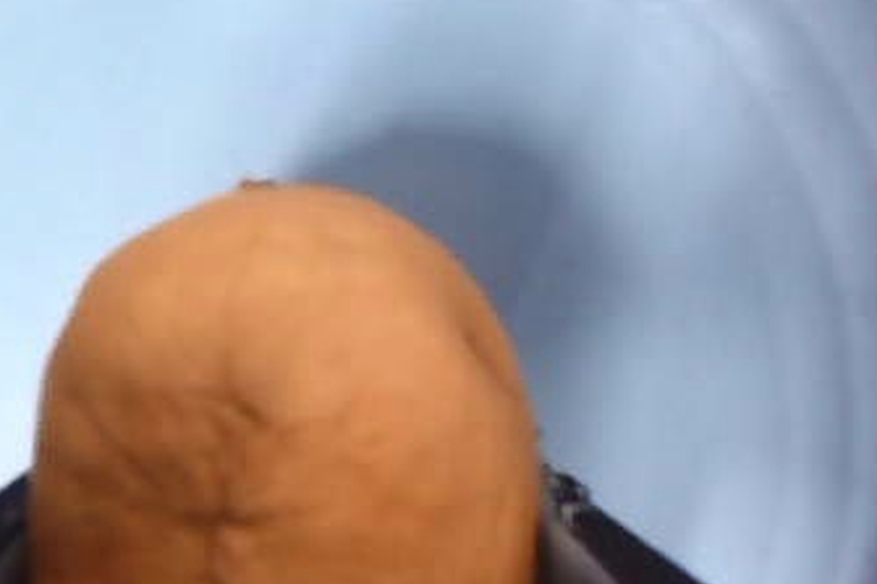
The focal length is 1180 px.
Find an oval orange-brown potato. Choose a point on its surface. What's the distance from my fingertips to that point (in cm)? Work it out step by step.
Where the fingertips would meet: pixel (287, 498), depth ~ 13.4 cm
Oval orange-brown potato: pixel (286, 496), depth ~ 9.3 cm
Ahead = object depth - fingertip depth = 9.3 - 13.4 = -4.1 cm
Right of the fingertips ~ 0.0 cm
Down from the fingertips ~ -0.8 cm
Total distance = sqrt(ahead**2 + right**2 + down**2) = sqrt((-4.1)**2 + 0.0**2 + (-0.8)**2) = 4.2 cm
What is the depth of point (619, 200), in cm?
14.7
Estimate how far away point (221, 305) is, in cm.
9.8
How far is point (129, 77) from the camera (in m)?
0.156
